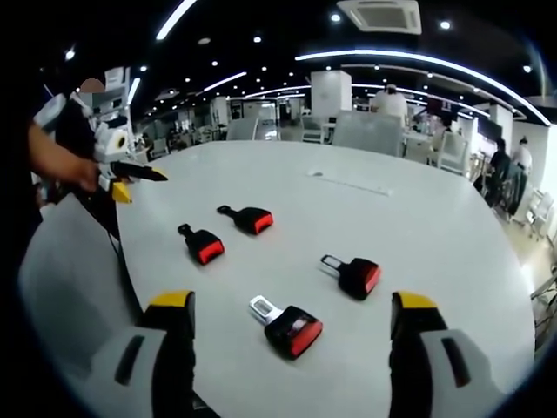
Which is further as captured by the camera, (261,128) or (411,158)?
(261,128)

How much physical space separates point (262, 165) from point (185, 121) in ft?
21.427

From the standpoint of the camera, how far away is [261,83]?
18.541 ft

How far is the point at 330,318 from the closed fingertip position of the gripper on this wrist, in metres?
0.106

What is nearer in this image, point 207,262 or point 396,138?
point 207,262

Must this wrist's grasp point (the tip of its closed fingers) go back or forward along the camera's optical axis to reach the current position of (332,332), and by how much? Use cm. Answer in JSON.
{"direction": "forward", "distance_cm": 5.0}

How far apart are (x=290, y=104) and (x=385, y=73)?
348.7 cm

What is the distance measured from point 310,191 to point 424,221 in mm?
316

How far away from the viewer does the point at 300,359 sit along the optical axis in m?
0.150

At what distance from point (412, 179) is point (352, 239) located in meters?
0.494

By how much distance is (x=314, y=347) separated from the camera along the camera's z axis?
160 mm

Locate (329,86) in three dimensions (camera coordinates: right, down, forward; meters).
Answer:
(1.235, -3.591, 4.210)

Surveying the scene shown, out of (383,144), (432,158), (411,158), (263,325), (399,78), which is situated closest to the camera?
(263,325)

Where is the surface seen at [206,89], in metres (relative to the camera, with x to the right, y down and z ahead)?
(-2.817, -4.427, 5.016)

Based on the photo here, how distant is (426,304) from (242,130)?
72.52 inches

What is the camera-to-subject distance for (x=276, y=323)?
16.6 cm

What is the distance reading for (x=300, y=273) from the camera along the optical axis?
0.260 meters

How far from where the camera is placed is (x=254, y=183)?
580 millimetres

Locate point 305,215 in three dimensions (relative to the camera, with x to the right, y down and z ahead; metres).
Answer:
(0.042, 0.004, 0.396)

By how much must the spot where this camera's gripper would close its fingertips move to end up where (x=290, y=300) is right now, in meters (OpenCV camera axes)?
(0.002, 0.051, 0.094)

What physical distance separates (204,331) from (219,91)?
7.554 metres

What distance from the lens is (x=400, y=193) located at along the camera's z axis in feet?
1.577

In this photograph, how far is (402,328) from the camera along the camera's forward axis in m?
0.064

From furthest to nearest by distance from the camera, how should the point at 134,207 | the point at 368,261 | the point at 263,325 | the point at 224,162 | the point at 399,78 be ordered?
1. the point at 399,78
2. the point at 224,162
3. the point at 134,207
4. the point at 368,261
5. the point at 263,325

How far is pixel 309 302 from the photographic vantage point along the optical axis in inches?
8.46

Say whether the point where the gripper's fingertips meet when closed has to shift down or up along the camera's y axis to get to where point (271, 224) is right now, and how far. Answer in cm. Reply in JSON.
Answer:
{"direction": "up", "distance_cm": 4.0}

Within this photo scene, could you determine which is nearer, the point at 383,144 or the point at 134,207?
the point at 134,207
